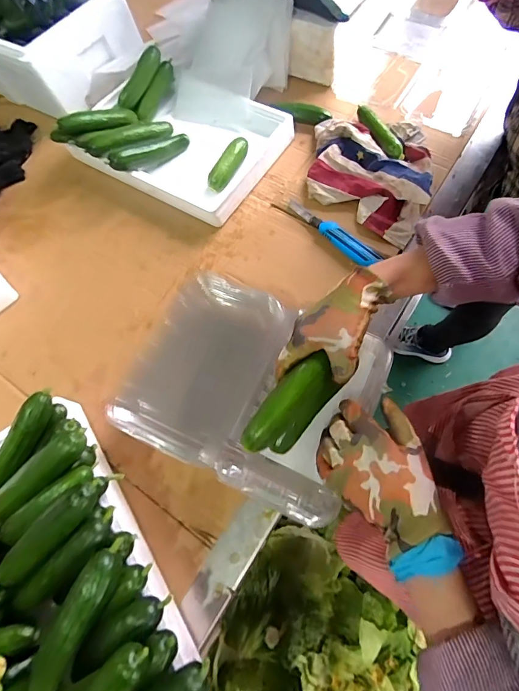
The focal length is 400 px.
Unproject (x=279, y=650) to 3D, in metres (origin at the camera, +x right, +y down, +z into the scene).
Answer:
(0.053, 0.523, 0.818)

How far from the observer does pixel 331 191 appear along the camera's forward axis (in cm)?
63.1

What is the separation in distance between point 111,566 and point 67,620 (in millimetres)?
49

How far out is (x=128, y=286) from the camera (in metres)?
0.661

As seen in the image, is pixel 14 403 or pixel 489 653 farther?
pixel 14 403

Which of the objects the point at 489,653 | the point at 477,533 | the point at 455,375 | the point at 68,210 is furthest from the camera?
the point at 455,375

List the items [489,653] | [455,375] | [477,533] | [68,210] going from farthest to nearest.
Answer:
[455,375] → [68,210] → [477,533] → [489,653]

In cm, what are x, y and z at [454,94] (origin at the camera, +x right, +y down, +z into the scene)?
(52.3, -67.9, 89.6)

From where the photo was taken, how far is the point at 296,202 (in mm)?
659

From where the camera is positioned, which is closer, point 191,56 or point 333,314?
point 333,314

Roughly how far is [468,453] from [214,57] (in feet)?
2.906

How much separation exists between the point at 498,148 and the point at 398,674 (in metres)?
0.998

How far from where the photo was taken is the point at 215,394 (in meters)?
0.602

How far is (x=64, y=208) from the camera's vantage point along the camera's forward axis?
2.425ft

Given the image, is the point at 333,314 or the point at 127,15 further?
the point at 127,15

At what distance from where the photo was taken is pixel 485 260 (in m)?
0.334

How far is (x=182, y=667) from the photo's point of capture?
43.3 centimetres

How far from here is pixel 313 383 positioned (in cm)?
40.4

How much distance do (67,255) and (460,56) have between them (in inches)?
38.86

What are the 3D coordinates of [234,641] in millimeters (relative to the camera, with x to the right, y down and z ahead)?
(-27, 522, 853)

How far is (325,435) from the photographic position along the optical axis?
426 mm

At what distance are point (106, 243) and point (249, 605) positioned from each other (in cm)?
71.4

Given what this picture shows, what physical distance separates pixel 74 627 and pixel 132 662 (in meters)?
0.067
